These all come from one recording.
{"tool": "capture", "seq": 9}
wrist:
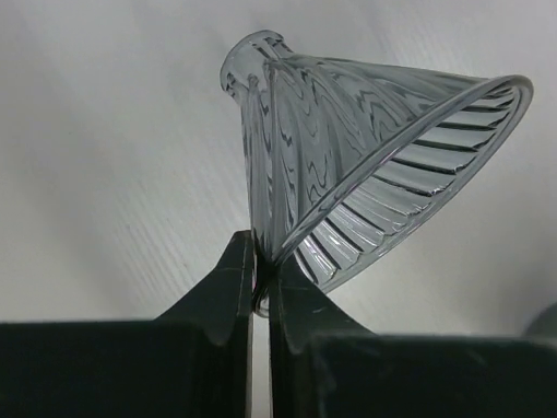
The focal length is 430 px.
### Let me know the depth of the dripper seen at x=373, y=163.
Maybe 11.2cm.

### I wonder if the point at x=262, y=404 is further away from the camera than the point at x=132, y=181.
no

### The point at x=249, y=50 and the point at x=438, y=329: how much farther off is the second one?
6.8cm behind.

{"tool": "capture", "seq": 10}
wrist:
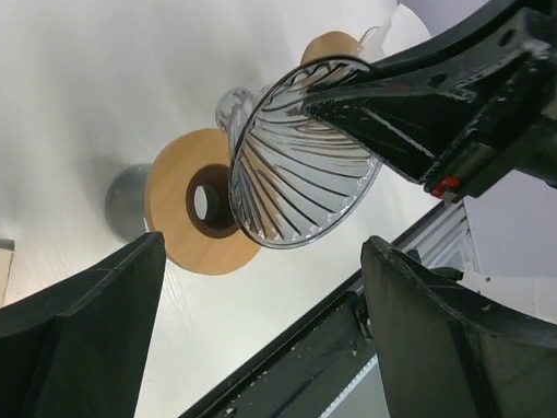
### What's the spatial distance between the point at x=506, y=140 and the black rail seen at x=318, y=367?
roughly 49.8cm

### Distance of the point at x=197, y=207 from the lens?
Roughly 37.2cm.

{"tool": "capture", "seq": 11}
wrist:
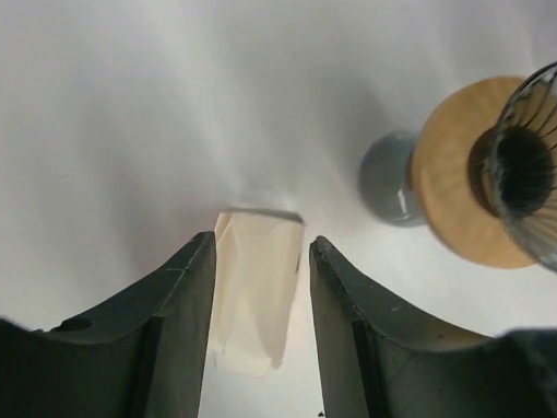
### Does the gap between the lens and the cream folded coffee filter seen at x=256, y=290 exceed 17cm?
yes

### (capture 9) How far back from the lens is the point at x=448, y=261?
I'd say 25.6cm.

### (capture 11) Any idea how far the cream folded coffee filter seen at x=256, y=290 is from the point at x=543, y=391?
They're about 24.7cm apart.

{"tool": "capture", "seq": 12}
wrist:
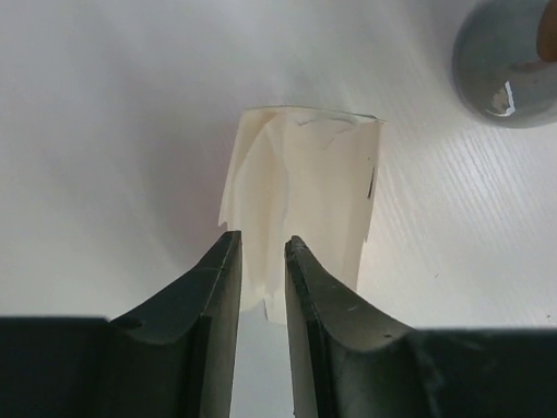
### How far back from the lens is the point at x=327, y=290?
About 9.6cm from the camera.

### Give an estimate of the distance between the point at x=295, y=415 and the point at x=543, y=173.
It's about 28.4cm.

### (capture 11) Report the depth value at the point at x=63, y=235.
Approximately 35.0cm.

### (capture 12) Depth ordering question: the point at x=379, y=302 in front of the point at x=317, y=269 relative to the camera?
no

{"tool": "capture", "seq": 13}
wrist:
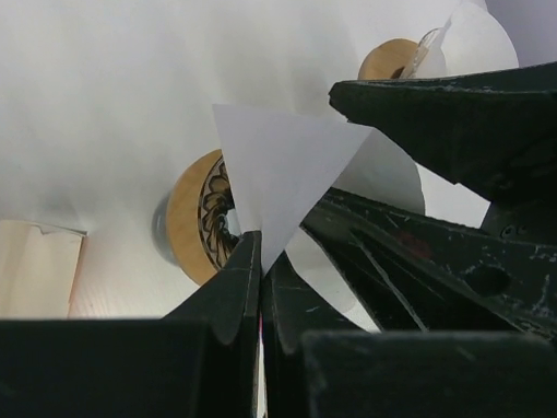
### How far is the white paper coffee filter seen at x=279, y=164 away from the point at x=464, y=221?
That's roughly 58.9cm.

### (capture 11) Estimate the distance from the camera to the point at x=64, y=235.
I'd estimate 35.0cm.

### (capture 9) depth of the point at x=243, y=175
It's 22.9cm away.

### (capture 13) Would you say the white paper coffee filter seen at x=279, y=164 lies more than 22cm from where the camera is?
no

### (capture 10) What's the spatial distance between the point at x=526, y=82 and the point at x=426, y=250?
That's roughly 68.9cm.

